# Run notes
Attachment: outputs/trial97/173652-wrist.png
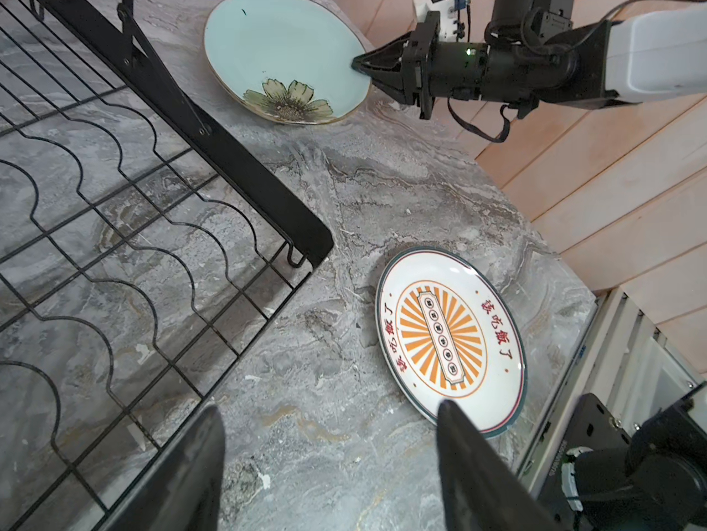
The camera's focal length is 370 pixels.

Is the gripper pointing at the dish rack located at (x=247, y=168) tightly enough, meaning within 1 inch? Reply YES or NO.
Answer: NO
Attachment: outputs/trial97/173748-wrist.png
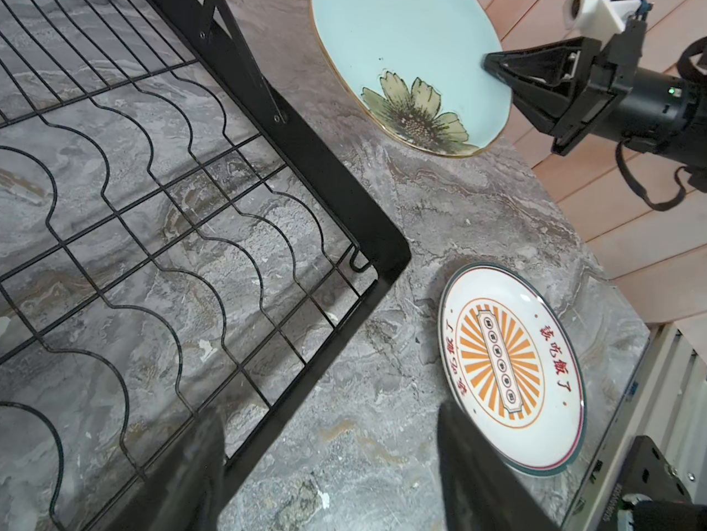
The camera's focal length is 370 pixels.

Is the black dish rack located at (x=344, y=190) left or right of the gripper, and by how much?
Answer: For the black dish rack located at (x=344, y=190): 0.6 inches right.
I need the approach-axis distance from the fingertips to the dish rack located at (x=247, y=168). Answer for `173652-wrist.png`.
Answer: 10.0 inches in the pointing direction.
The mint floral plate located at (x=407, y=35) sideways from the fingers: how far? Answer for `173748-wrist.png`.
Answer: 2.7 inches right.
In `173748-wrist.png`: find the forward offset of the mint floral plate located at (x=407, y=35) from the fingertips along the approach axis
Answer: 11.0 inches in the pointing direction.
